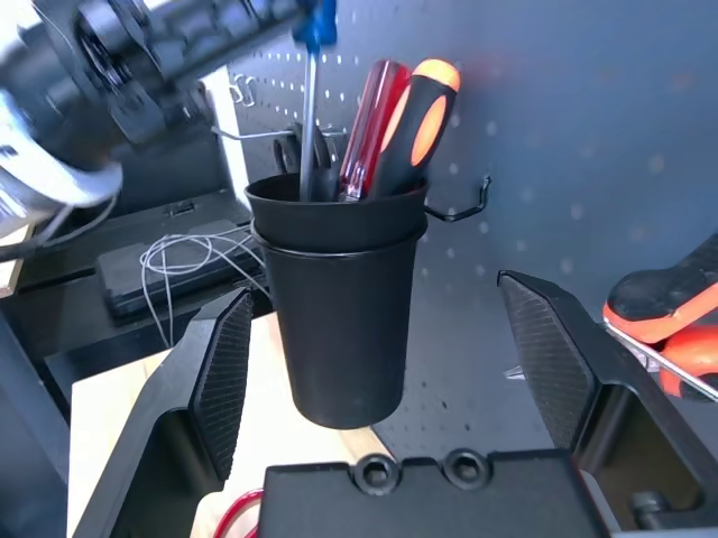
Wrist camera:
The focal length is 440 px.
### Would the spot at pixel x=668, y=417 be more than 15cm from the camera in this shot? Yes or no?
no

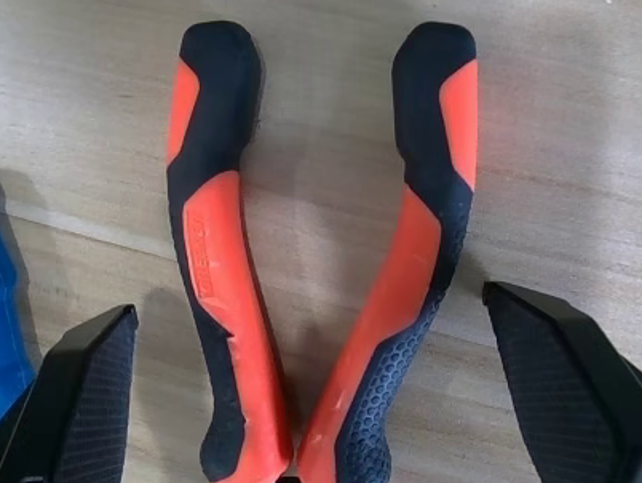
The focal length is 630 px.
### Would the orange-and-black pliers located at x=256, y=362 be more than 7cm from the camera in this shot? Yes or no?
yes

